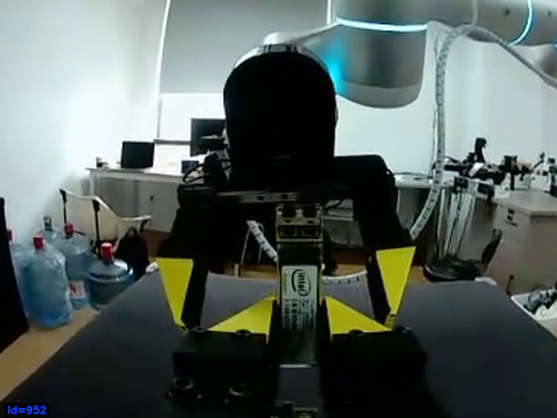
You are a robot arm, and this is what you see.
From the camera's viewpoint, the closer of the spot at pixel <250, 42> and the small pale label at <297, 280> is the small pale label at <297, 280>.
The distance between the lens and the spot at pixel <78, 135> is 2.3 meters.
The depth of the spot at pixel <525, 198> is 1.7 meters.
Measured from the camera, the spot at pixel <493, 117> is 2.5 meters away.
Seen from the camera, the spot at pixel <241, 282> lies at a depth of 0.6 meters.
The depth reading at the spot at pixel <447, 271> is 1.5 meters.
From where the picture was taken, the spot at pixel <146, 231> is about 3.2 meters away.
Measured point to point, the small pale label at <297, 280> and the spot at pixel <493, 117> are 3.2 meters apart.
